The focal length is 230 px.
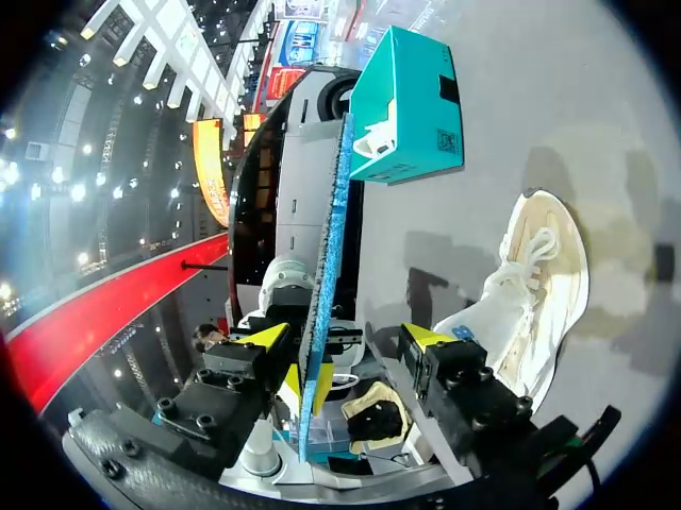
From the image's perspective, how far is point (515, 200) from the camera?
0.794 feet

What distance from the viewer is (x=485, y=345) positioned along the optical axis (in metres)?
0.143

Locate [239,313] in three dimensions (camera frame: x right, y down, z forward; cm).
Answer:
(-138.6, 91.9, 265.2)

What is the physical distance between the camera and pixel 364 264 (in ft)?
3.079

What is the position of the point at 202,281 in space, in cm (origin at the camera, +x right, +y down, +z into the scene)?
(-403.8, 104.1, 543.8)

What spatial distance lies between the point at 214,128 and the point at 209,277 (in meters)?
4.267

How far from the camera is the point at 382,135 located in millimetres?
471

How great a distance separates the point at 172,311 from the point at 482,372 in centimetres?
682.9

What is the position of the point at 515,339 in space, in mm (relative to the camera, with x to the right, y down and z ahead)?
(148, 83, 141)

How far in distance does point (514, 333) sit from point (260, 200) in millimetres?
2702

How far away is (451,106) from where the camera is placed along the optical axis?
32.6 centimetres

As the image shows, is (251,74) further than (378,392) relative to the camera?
Yes

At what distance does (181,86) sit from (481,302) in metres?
6.993

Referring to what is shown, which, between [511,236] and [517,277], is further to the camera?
[511,236]

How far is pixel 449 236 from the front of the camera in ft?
1.316

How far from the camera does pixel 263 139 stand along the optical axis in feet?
7.752

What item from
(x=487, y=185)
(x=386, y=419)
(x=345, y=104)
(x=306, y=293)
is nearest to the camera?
(x=306, y=293)

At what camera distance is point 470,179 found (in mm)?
334

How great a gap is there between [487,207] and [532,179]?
97 millimetres

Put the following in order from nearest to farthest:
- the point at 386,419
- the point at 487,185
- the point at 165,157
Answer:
the point at 487,185 < the point at 386,419 < the point at 165,157

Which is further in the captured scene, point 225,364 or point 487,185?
point 487,185

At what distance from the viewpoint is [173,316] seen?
4.633 meters

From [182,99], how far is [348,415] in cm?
748.5
